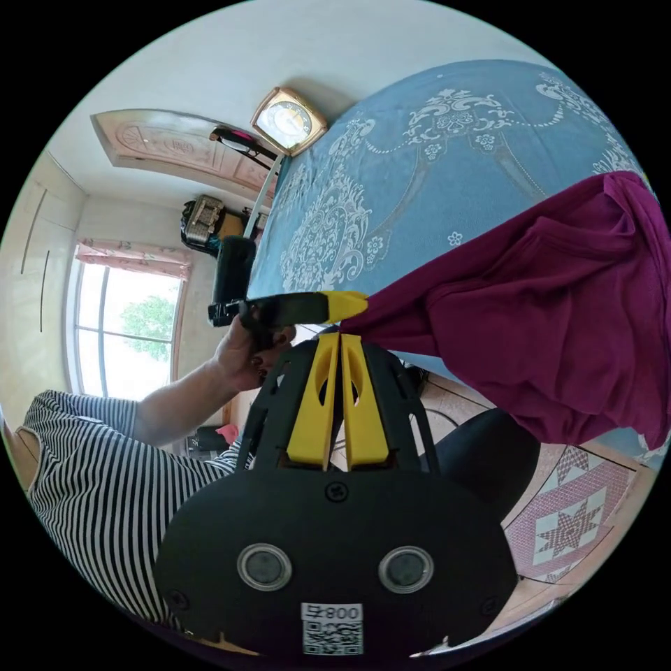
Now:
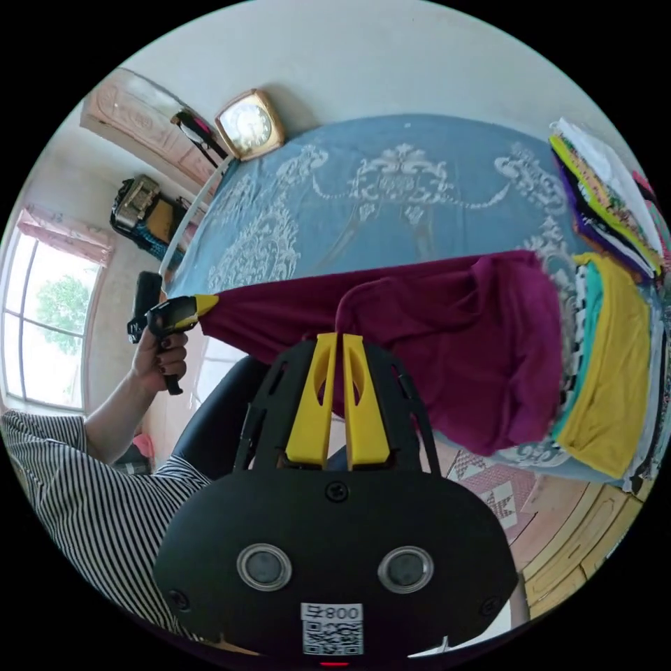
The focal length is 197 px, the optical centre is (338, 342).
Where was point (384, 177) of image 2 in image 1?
[438, 119]
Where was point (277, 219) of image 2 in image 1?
[339, 189]
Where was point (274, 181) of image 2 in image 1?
[328, 159]
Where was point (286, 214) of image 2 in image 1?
[348, 181]
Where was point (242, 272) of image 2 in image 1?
[312, 246]
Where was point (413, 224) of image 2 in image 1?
[489, 149]
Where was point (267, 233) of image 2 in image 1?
[332, 203]
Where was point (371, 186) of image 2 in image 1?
[429, 130]
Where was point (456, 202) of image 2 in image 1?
[523, 124]
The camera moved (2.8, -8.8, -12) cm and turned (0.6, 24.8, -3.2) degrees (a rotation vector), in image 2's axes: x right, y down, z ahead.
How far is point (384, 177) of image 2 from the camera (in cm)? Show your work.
Match in image 1: (438, 119)
Lens distortion: too large to triangulate
Depth by eye ≈ 55.2 cm
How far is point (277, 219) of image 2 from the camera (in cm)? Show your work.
Match in image 1: (339, 189)
Lens distortion: too large to triangulate
Depth by eye ≈ 71.6 cm
